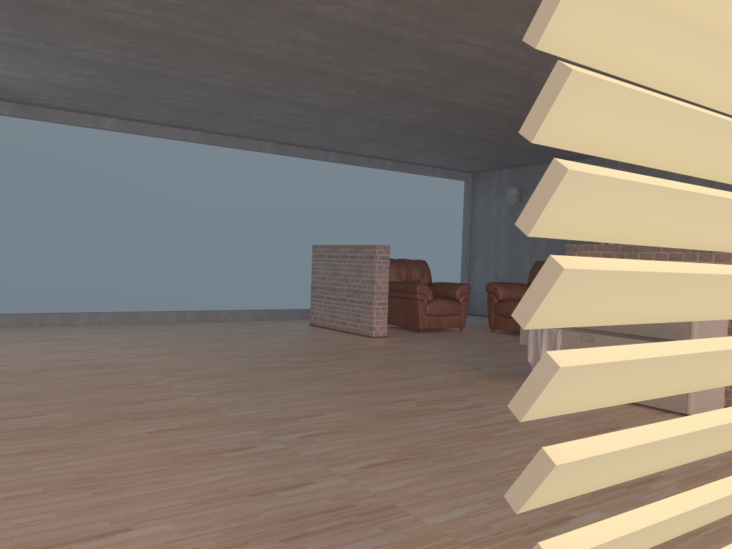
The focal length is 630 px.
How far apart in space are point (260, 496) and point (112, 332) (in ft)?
17.0

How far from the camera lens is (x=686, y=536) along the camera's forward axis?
208cm

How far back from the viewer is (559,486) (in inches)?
17.6

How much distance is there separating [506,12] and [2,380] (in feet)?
13.2

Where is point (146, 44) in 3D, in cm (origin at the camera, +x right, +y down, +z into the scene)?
(-168, -177, 487)

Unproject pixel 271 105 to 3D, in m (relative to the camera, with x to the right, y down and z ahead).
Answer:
(-1.00, -1.78, 6.67)

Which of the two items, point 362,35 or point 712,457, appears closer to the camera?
point 712,457

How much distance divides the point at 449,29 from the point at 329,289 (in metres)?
4.19

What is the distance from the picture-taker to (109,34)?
468 cm

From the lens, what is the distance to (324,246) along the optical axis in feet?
26.4

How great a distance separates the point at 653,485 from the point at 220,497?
171 centimetres

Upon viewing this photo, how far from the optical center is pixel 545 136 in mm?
439

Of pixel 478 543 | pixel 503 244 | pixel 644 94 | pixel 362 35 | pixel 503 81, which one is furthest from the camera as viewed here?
pixel 503 244

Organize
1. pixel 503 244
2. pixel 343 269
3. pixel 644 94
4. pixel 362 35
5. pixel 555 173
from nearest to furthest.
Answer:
1. pixel 555 173
2. pixel 644 94
3. pixel 362 35
4. pixel 343 269
5. pixel 503 244

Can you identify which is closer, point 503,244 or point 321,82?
point 321,82

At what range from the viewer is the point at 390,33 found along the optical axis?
4460mm

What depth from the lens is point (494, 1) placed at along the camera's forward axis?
3856 millimetres

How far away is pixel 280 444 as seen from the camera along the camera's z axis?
2934mm

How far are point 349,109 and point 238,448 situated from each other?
4623 mm

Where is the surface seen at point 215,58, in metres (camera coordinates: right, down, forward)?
(-1.23, -1.76, 5.17)

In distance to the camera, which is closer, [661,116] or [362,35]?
[661,116]

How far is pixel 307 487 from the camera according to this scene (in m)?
2.40

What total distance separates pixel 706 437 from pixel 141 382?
4.17 meters
